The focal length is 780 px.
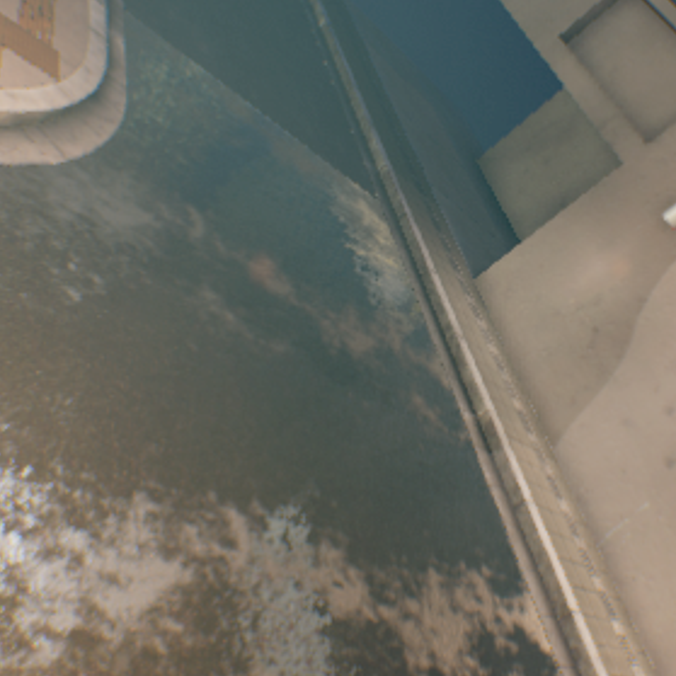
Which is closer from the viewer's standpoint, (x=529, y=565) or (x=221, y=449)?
(x=221, y=449)

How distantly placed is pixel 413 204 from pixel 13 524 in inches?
395

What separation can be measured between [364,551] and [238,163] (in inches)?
198

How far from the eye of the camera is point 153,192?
25.3ft

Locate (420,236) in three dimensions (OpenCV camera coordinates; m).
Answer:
(1.42, -1.72, 12.72)

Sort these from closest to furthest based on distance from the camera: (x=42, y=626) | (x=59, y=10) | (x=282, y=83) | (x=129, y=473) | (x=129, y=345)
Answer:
1. (x=42, y=626)
2. (x=129, y=473)
3. (x=129, y=345)
4. (x=59, y=10)
5. (x=282, y=83)

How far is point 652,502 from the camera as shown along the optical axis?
990cm

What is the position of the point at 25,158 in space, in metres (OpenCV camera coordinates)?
(-2.42, -1.46, 6.56)

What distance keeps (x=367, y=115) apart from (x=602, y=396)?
7.33m

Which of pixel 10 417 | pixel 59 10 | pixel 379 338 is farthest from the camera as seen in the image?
pixel 379 338

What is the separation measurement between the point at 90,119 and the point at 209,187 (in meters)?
1.43

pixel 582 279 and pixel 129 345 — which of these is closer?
pixel 129 345

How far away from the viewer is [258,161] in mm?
10082

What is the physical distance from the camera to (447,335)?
11239mm

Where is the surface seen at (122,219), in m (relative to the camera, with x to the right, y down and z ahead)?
(-1.81, -1.07, 7.07)

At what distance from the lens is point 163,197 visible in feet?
25.6

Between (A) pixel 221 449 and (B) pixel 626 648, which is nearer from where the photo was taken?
(A) pixel 221 449

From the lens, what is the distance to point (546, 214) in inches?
738

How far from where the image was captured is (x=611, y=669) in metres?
8.35

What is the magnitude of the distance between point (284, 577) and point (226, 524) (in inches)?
22.9

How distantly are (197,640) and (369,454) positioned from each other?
120 inches

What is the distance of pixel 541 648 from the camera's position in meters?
7.97

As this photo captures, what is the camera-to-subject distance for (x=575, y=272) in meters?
12.1
